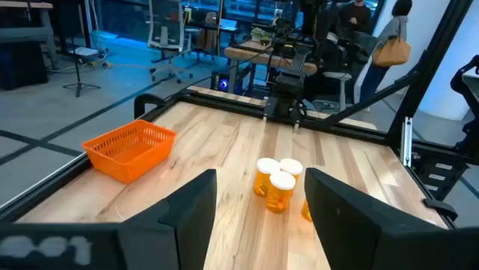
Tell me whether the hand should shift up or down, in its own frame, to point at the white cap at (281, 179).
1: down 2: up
1
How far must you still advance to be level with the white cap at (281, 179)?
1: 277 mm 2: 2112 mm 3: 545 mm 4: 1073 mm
1
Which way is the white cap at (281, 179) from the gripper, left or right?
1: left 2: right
2
